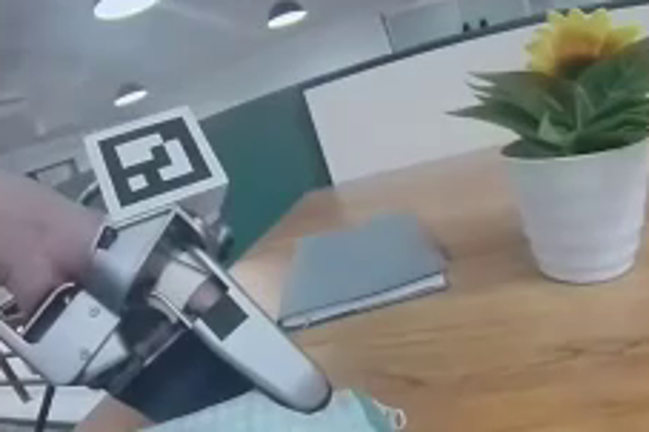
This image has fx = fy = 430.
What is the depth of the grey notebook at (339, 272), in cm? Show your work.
Real span ≈ 15.0 cm
Edge pixels: (286, 288), (434, 246)
Span in pixels = √((434 − 286)² + (288 − 246)²) = 154 px
Depth = focal length × real span / span in pixels = 430 × 15.0 / 154 = 41.9 cm
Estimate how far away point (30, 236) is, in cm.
20.4
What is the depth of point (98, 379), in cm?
21.0
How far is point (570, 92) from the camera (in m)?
0.258
